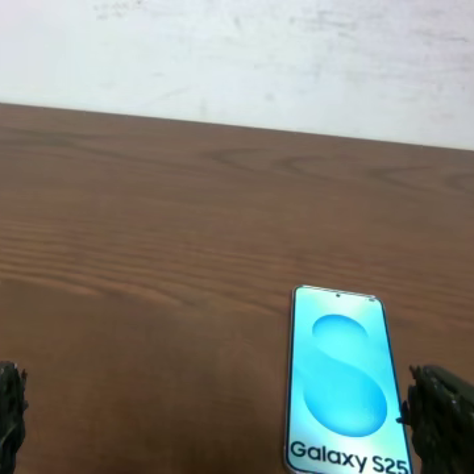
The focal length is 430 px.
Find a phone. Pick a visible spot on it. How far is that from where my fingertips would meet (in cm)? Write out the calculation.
Where the fingertips would meet: pixel (211, 389), depth: about 9.5 cm
Phone: pixel (345, 432), depth: about 24.3 cm
Ahead = object depth - fingertip depth = 24.3 - 9.5 = 14.8 cm
Right of the fingertips: about 7.5 cm
Down from the fingertips: about 7.8 cm
Straight-line distance = sqrt(ahead^2 + right^2 + down^2) = sqrt(14.8^2 + 7.5^2 + 7.8^2) = 18.3 cm
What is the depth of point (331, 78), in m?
0.552
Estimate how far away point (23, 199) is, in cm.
41.9
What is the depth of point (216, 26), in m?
0.525
